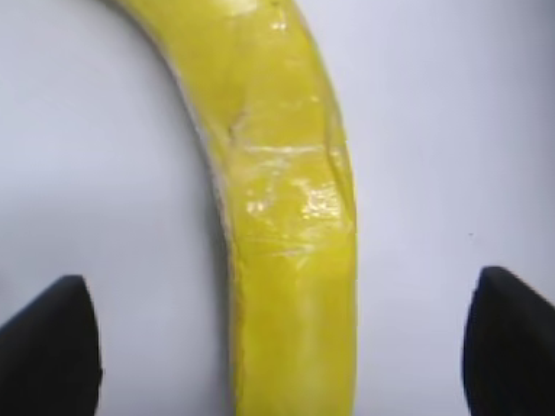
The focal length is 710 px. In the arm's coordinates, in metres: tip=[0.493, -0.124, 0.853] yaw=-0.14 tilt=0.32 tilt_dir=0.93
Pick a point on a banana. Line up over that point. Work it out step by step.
Banana: pixel (264, 167)
Where the gripper would land: (260, 278)
Gap right in the image ~ 0.002 m
Gap up in the image ~ 0.024 m
Image right, in the arm's axes = (cos(yaw), sin(yaw)) = (cos(-0.14), sin(-0.14)) = (0.990, -0.140)
Image up, in the arm's axes = (-sin(yaw), cos(yaw)) = (0.140, 0.990)
Move = gap right * image right + gap up * image up = 0.002 * (0.990, -0.140) + 0.024 * (0.140, 0.990) = (0.005, 0.023) m
Goal = tip + move = (0.493, -0.124) + (0.005, 0.023) = (0.498, -0.101) m
Length of the move = sqrt(0.005**2 + 0.023**2) = 0.024 m
Lined up to begin with (within 0.02 m)? 0.024 >= 0.02, so no
